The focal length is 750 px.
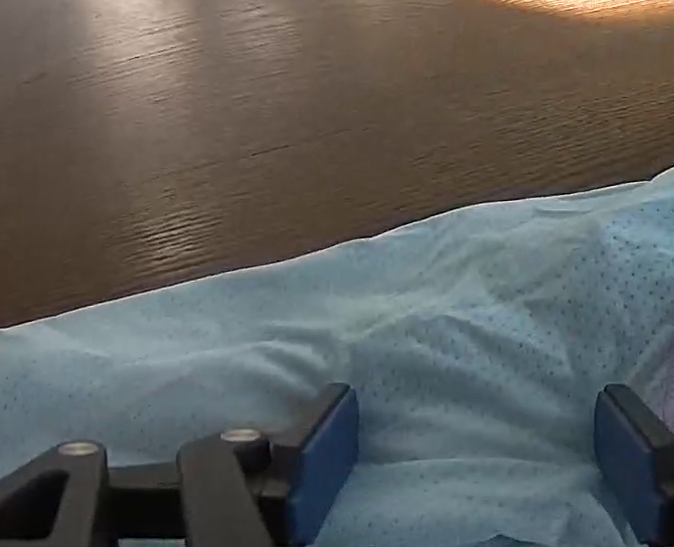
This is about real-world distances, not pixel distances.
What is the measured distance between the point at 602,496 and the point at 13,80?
0.34 meters

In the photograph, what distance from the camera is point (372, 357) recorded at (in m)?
0.17

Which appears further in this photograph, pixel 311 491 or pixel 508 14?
pixel 508 14

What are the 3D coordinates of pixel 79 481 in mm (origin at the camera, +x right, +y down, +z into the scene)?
(-34, 26, 89)

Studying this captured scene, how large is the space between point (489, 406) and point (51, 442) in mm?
103

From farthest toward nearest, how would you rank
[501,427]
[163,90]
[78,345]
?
[163,90]
[78,345]
[501,427]

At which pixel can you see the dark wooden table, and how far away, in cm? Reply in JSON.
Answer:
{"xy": [280, 106], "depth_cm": 29.4}

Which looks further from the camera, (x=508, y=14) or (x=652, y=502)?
(x=508, y=14)

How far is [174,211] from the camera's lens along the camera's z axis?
0.817 feet

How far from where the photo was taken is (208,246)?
232 mm

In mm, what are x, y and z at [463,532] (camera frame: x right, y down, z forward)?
(24, 52, 143)

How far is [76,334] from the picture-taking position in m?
0.20

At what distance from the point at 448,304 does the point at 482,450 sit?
3.9 centimetres

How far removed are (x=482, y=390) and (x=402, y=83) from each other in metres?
0.17

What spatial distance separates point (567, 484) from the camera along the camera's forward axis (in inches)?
5.71

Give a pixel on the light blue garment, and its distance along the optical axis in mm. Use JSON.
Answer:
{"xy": [380, 326], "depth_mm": 176}

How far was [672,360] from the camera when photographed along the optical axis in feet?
0.53

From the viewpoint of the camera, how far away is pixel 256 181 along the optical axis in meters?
0.26

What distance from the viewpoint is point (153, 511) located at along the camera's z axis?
0.327ft
